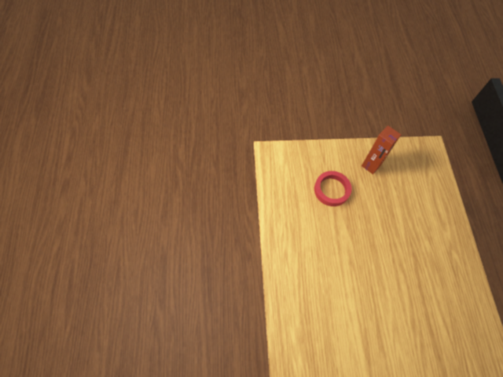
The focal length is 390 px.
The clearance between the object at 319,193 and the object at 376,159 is 75mm.
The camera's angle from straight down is 26 degrees.
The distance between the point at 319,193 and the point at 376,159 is 187mm.
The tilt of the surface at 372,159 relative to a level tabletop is 90 degrees.
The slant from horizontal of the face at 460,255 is 0 degrees.
